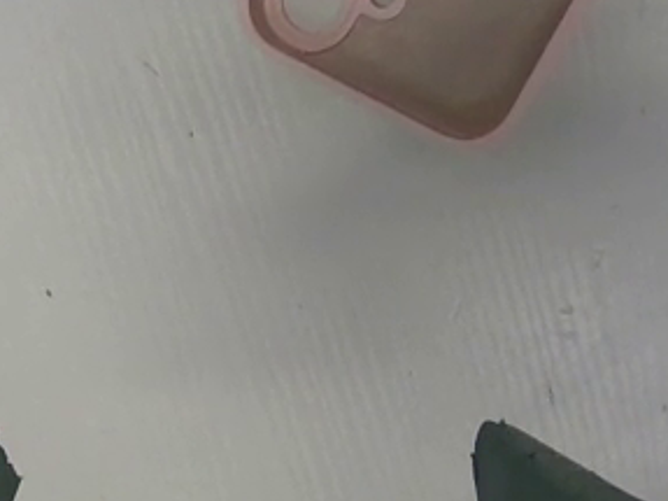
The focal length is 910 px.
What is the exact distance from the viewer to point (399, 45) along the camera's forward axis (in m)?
0.23

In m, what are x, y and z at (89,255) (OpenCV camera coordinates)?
(-0.075, 0.001, 0.273)

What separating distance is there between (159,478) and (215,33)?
142 millimetres

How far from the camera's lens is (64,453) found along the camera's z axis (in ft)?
0.98

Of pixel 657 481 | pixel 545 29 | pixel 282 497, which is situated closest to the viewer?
pixel 545 29

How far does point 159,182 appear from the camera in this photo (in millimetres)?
260

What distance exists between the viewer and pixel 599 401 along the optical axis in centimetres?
24.2

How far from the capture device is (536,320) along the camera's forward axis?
9.45 inches

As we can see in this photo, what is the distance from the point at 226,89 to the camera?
246 mm

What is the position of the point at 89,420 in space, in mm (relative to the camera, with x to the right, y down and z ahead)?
(-81, 56, 292)

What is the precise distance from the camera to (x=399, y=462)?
263mm

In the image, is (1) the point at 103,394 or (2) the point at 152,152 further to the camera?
(1) the point at 103,394

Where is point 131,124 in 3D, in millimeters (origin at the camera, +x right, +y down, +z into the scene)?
(-58, -35, 257)

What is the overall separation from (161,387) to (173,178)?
67mm

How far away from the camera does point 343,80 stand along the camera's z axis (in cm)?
23.4

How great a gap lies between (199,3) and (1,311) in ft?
0.40

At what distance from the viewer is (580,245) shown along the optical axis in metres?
0.23

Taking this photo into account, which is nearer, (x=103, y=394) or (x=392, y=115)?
(x=392, y=115)

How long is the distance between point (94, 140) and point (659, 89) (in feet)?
0.49

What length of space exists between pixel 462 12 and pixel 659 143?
2.16 inches

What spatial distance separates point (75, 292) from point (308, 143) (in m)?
0.09

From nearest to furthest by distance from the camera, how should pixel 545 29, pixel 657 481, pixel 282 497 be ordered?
pixel 545 29, pixel 657 481, pixel 282 497

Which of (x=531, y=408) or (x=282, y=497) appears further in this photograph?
(x=282, y=497)
